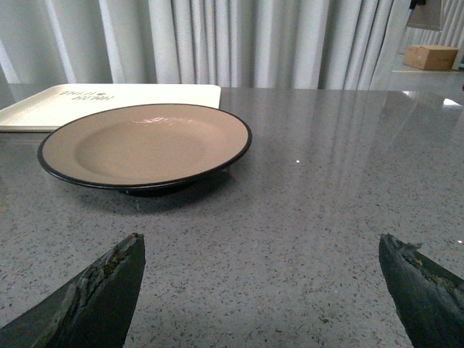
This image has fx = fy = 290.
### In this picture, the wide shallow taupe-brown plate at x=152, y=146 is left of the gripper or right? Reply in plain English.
Hmm, left.

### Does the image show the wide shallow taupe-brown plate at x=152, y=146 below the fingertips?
No.

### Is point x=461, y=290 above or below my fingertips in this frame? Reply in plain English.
In the frame, point x=461, y=290 is below the fingertips.

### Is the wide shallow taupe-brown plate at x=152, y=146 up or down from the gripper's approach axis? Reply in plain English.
Move down.

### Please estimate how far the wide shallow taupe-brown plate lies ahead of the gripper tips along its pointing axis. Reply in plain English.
0.257 metres along the approach axis.

